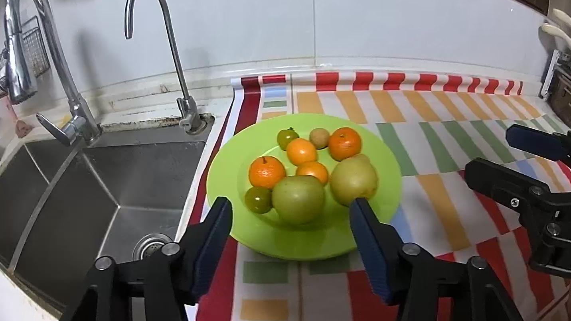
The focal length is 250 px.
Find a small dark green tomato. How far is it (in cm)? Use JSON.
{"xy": [259, 196], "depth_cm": 23.4}
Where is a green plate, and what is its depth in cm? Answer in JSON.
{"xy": [323, 238], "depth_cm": 20.9}
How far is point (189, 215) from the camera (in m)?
0.25
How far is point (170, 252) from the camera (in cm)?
7.1
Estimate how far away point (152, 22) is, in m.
0.37
